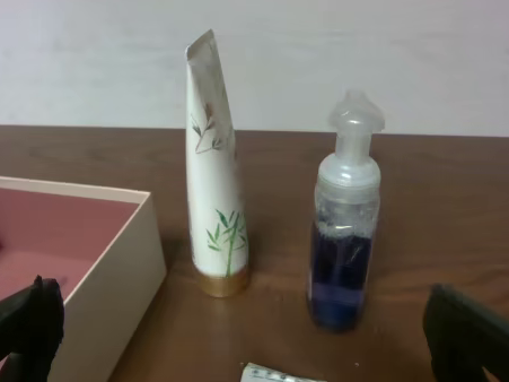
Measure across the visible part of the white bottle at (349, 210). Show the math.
Real span ≈ 3.9 cm
Edges: (316, 208), (377, 212)
Apparent span = √((377 - 316)² + (212 - 208)²) = 61 px
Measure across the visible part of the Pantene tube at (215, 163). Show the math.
Real span ≈ 3.4 cm
Edges: (186, 166), (235, 161)
Apparent span = √((235 - 186)² + (166 - 161)²) = 49 px
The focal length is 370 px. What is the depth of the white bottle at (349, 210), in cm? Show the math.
Distance from the camera = focal length × real span / apparent span = 370 × 3.9 / 61 = 23.7 cm
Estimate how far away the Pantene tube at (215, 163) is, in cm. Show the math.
Distance from the camera = focal length × real span / apparent span = 370 × 3.4 / 49 = 25.7 cm
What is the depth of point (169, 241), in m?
0.383
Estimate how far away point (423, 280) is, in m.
0.322
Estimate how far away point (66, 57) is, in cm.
60.6
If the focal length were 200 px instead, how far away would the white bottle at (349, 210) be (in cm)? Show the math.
Distance from the camera = focal length × real span / apparent span = 200 × 3.9 / 61 = 12.8 cm
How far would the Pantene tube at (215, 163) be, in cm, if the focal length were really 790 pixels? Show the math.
Distance from the camera = focal length × real span / apparent span = 790 × 3.4 / 49 = 54.8 cm
